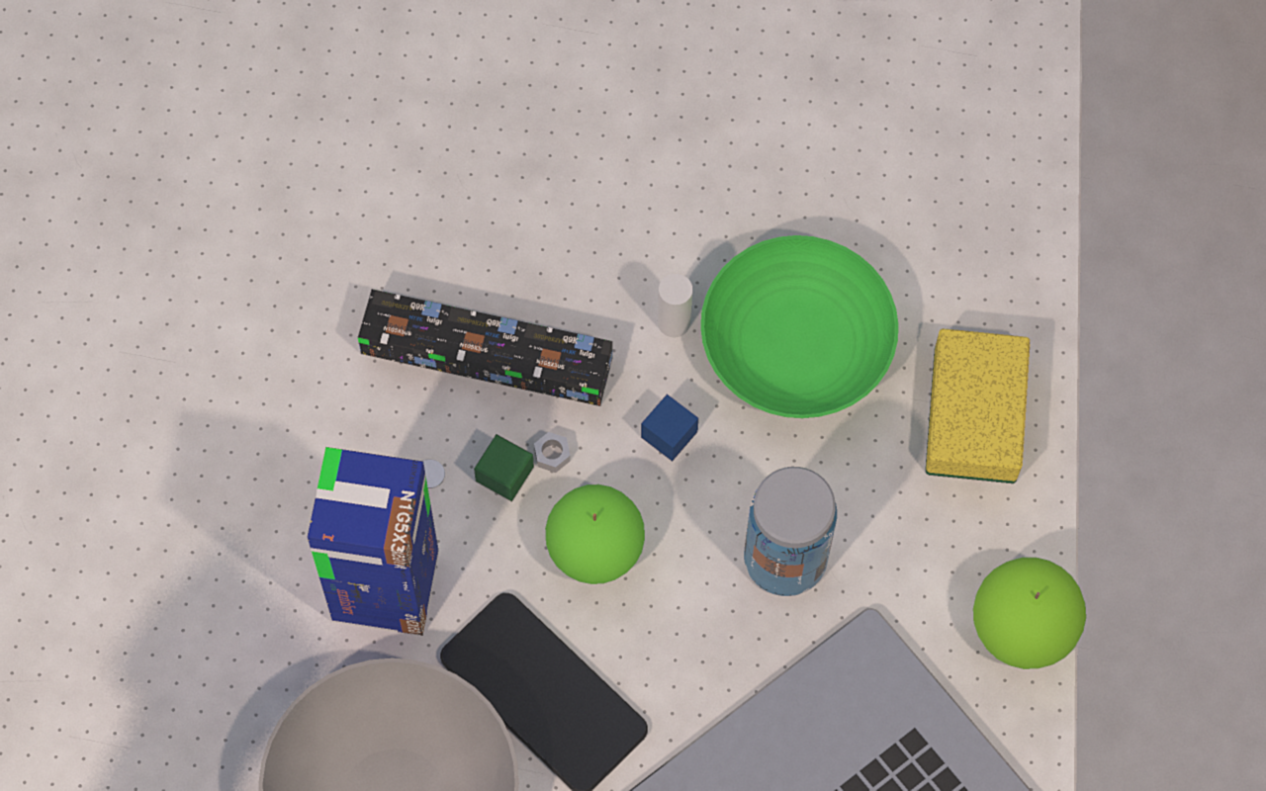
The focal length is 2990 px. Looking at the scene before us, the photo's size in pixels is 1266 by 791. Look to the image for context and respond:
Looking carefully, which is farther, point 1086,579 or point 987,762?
point 1086,579

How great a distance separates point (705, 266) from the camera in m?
2.386

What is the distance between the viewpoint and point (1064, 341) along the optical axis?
236.5 centimetres

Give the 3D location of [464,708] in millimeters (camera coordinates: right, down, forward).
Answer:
(-125, 232, 2217)

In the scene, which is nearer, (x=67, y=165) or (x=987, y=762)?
(x=987, y=762)

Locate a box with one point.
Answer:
[374, 540]

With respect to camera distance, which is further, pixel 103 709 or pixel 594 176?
pixel 594 176

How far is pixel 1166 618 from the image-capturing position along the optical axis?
9.728 feet

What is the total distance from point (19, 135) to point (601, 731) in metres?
0.687

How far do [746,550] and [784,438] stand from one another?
0.115 m

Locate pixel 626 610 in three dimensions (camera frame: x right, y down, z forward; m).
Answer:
(-0.005, 0.164, 2.282)

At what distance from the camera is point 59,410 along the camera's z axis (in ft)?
7.671

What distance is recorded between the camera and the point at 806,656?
2258 millimetres

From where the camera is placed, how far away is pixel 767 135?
242.9 cm

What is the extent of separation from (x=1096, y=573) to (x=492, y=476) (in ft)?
2.974

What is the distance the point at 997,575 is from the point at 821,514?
0.152 m

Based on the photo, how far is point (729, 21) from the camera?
97.11 inches

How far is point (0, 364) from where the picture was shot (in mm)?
2352

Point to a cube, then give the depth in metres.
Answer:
[670, 427], 2.303 metres
